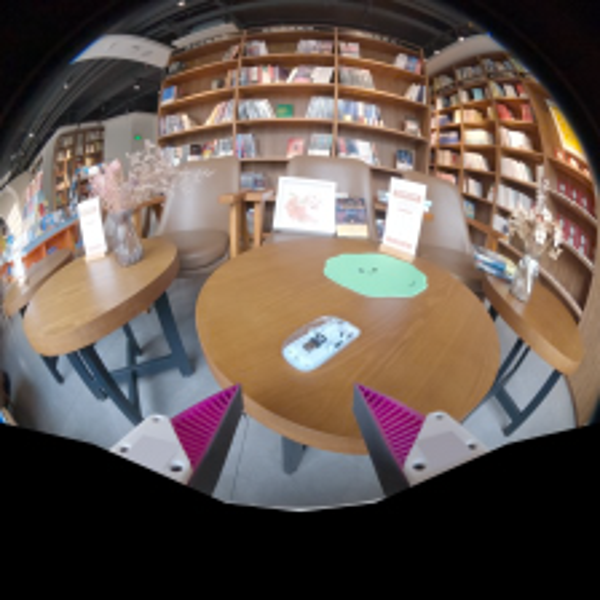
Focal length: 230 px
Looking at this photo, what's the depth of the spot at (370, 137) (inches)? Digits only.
70.9
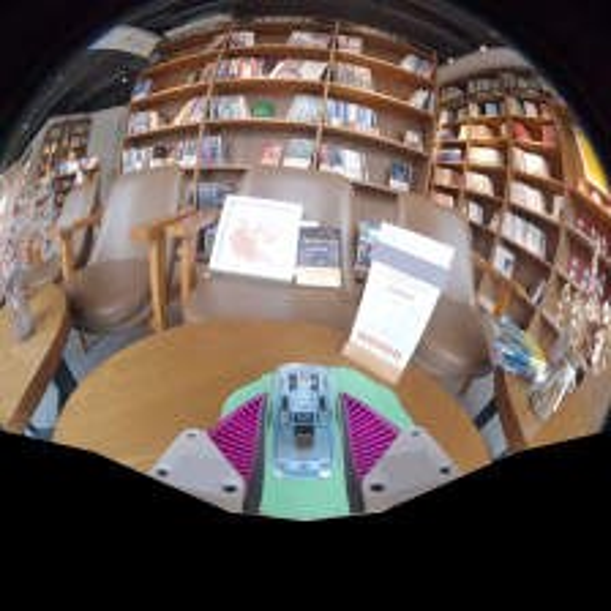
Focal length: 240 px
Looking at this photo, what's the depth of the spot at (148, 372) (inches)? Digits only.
10.9
